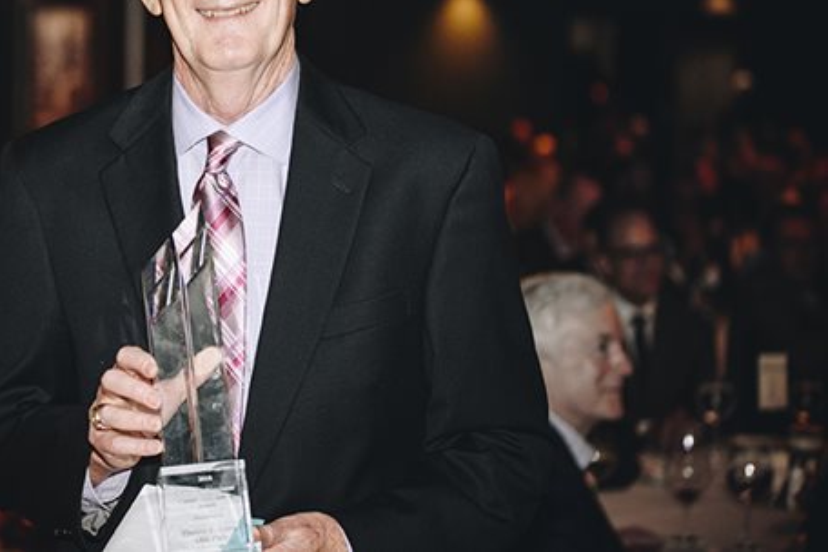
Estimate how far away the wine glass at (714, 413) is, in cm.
511.3
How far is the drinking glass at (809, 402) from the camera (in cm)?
516.0
